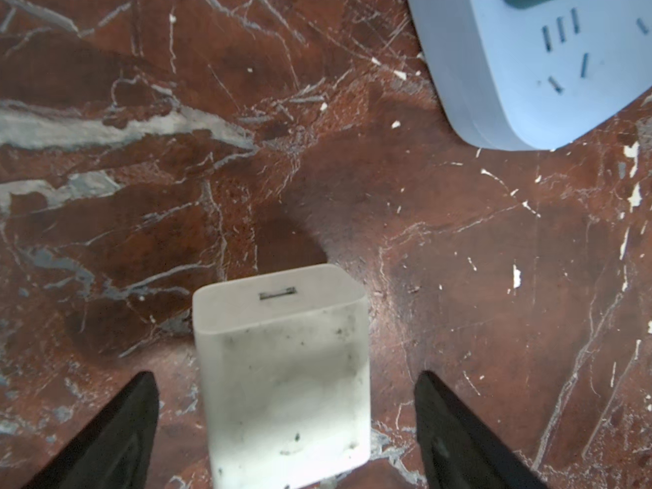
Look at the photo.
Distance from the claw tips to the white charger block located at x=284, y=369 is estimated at 0.2 in.
